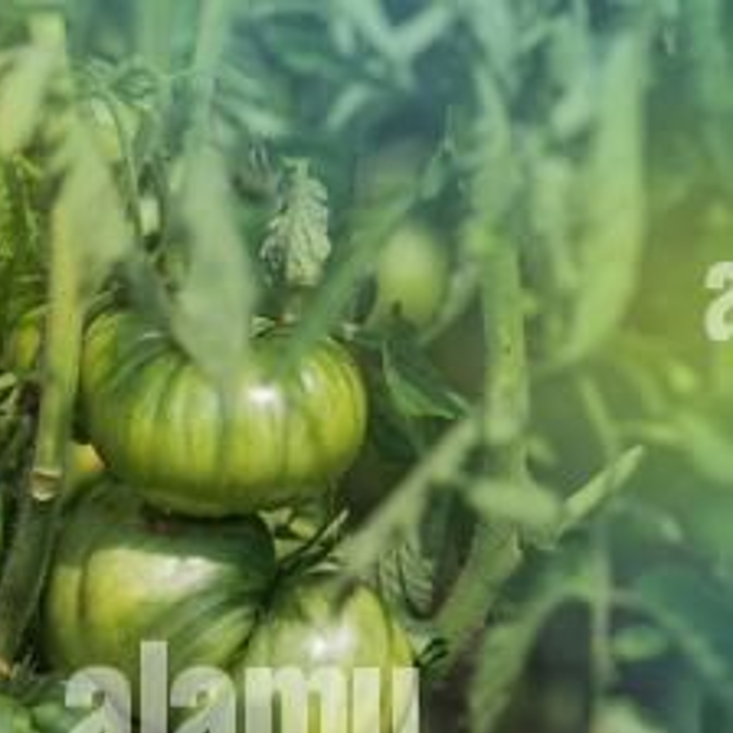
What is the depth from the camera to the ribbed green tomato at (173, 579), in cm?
139.1
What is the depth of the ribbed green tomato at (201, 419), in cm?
137.2
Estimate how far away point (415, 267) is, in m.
1.51
